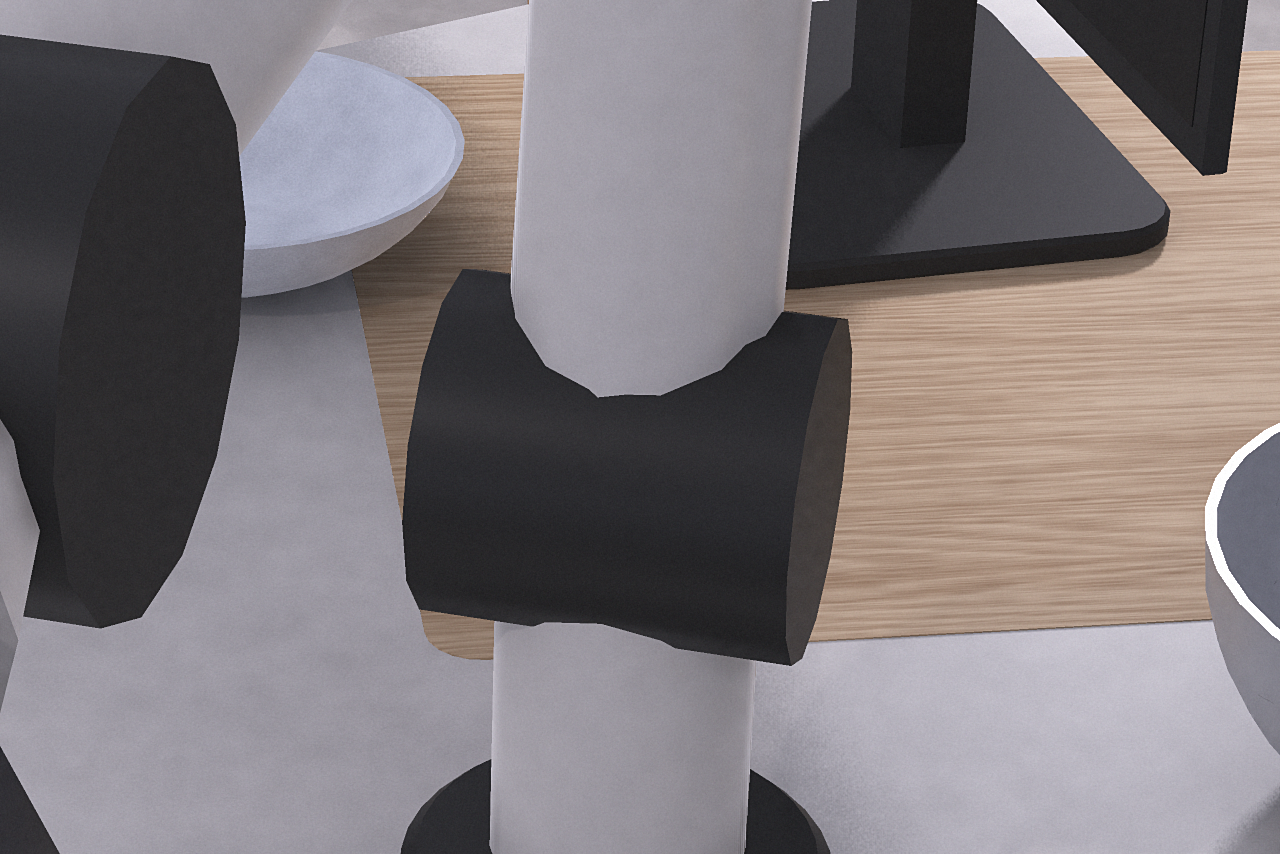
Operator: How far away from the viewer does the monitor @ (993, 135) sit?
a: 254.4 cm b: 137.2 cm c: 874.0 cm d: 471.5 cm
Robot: b: 137.2 cm
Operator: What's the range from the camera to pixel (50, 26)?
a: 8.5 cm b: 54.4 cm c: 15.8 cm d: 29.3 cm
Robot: b: 54.4 cm
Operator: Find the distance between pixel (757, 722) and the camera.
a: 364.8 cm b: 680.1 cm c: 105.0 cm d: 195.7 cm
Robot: c: 105.0 cm
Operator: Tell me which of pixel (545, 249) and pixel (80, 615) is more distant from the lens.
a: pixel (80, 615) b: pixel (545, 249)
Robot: b: pixel (545, 249)
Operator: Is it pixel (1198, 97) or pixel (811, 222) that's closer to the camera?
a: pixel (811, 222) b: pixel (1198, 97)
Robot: b: pixel (1198, 97)
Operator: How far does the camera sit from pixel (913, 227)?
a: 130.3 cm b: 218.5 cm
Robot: a: 130.3 cm
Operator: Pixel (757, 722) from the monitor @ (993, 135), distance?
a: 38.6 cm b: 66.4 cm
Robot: a: 38.6 cm
